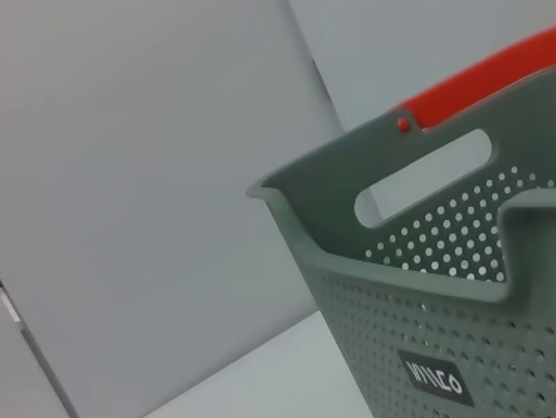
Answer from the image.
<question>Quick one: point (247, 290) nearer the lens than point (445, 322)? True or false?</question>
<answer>False</answer>
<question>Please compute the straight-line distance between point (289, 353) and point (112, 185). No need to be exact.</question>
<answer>23 cm or so.</answer>
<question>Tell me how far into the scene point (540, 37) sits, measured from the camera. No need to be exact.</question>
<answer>Approximately 61 cm.</answer>
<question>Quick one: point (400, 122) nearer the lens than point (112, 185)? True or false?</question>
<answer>True</answer>
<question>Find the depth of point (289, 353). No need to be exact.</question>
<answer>That's 86 cm.</answer>
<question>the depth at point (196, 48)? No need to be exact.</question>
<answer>89 cm or so.</answer>
